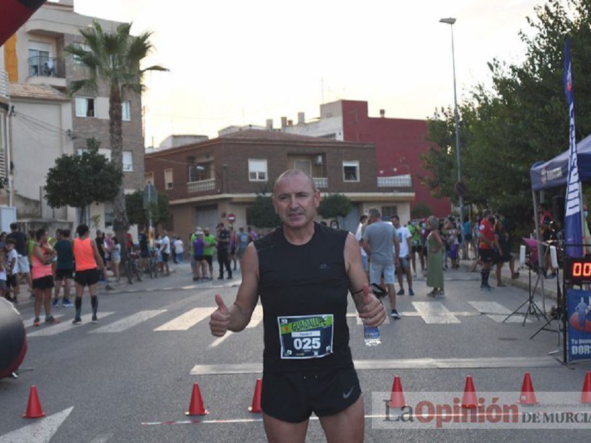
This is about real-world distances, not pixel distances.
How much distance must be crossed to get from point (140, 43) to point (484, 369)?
1090 inches

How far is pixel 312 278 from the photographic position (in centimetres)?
442

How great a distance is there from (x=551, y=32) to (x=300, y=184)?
23286 mm

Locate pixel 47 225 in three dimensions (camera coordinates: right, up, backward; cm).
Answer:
(-1090, -16, -3937)

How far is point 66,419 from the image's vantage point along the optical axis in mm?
8005

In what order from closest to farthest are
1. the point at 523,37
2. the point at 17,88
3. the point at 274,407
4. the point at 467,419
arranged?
the point at 274,407, the point at 467,419, the point at 523,37, the point at 17,88

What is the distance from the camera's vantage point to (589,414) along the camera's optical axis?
7.65 meters

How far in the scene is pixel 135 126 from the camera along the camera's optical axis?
52.6 m

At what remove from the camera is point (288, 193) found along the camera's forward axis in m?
4.57

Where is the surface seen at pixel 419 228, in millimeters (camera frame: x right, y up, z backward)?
(4119, -227, -29882)

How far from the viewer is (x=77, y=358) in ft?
39.7

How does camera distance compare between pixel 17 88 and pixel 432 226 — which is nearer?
pixel 432 226

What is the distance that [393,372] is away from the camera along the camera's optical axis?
985 cm

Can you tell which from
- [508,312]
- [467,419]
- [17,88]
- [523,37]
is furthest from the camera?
[17,88]

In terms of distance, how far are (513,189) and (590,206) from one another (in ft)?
27.5

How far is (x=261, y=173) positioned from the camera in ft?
195

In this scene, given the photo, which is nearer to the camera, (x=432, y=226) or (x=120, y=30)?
(x=432, y=226)

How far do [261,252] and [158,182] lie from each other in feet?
198

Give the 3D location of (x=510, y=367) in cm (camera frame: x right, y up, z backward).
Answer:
(240, -163, -1006)

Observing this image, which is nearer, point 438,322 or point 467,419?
point 467,419

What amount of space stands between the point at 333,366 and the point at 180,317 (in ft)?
42.5

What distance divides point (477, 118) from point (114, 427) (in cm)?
3673

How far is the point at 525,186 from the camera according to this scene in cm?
3187
